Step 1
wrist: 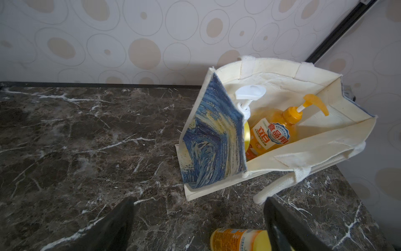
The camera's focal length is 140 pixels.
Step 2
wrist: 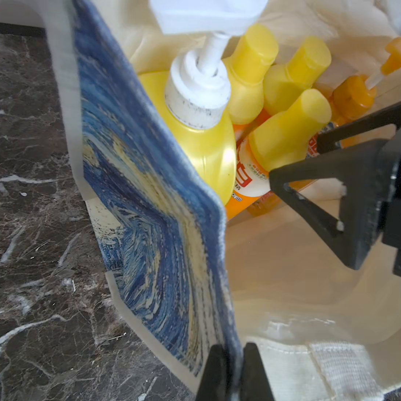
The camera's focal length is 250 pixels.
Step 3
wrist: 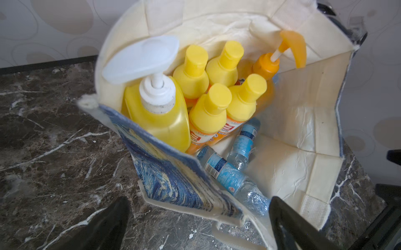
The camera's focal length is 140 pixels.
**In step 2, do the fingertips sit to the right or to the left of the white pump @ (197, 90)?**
Right.

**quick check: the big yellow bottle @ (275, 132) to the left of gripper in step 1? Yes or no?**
No.

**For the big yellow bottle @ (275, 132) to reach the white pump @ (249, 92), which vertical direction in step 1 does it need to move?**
Up.

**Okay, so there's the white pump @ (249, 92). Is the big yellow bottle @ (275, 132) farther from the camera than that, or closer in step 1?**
Farther.

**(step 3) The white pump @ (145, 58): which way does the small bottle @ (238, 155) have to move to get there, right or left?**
Left.

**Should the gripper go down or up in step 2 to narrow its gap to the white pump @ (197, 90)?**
Up.

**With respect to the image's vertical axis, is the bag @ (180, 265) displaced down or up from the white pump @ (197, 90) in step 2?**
Down.

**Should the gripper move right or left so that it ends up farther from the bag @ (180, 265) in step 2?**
Right.

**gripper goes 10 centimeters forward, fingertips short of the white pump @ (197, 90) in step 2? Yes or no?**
No.

